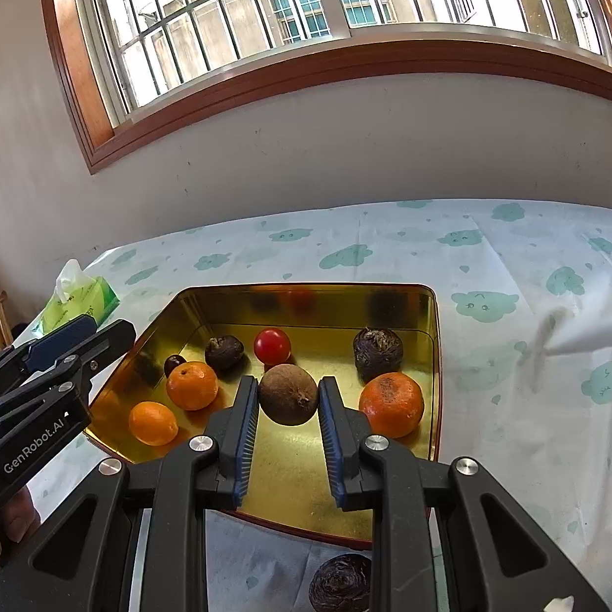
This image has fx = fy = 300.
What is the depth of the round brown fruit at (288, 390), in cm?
11.8
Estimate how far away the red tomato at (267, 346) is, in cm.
24.2
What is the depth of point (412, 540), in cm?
4.2
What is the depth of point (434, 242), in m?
0.339
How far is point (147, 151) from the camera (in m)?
0.633
